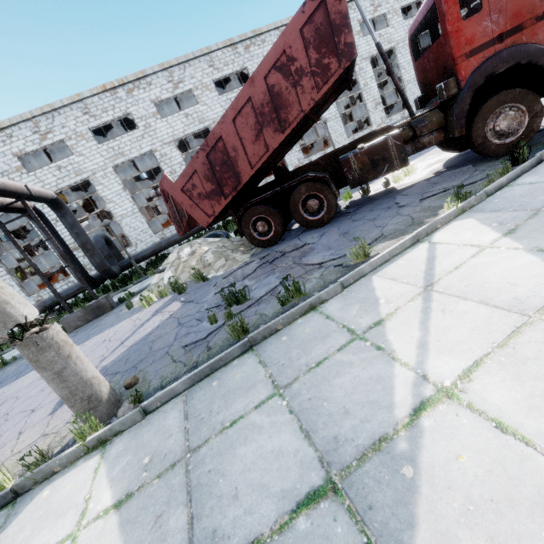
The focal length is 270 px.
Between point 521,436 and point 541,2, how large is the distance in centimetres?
740

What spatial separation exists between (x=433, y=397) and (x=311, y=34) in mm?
6935

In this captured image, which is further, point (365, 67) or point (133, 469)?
point (365, 67)

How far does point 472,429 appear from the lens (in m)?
1.66

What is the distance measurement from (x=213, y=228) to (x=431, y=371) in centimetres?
1768

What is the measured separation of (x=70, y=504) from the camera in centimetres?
257

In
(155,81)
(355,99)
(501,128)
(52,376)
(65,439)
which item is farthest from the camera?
(355,99)

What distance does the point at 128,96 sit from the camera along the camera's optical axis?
18.1 m

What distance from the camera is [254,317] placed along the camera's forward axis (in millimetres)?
4406

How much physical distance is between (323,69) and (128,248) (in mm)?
18061

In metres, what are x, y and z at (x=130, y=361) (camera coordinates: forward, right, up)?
(5.07, -2.64, -1.67)

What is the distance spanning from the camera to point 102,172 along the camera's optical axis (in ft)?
60.0

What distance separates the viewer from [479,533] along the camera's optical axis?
4.18ft

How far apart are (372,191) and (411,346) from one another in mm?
7468

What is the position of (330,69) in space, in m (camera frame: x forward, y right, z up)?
(5.84, 1.25, 4.35)

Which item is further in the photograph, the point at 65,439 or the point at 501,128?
the point at 501,128

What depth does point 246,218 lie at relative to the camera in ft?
25.8

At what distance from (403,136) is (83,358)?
7.67m

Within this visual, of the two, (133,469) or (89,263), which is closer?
(133,469)

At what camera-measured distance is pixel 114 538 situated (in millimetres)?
2064

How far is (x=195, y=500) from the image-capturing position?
205 centimetres

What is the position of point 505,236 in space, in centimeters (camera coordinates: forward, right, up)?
(331, 284, 43)

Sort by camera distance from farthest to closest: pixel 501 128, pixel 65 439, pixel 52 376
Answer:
1. pixel 501 128
2. pixel 65 439
3. pixel 52 376
